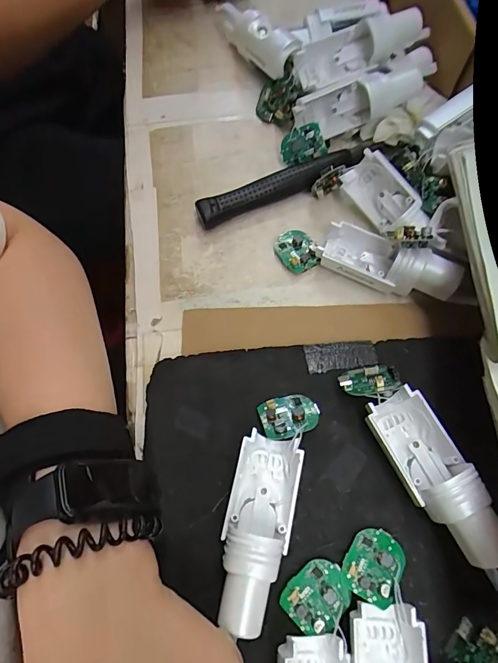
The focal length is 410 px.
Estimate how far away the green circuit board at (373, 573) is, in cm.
21.9
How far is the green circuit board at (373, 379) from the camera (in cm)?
25.2
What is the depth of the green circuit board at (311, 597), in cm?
21.4
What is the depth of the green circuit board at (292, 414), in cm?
24.6
